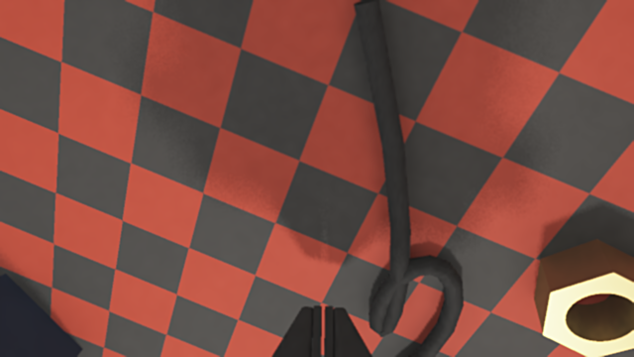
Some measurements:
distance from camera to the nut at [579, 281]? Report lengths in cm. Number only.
11.6

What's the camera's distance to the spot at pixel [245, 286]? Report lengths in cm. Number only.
15.9

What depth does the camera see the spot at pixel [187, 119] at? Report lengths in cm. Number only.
13.1

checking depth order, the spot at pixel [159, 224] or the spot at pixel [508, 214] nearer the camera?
spot at pixel [508, 214]

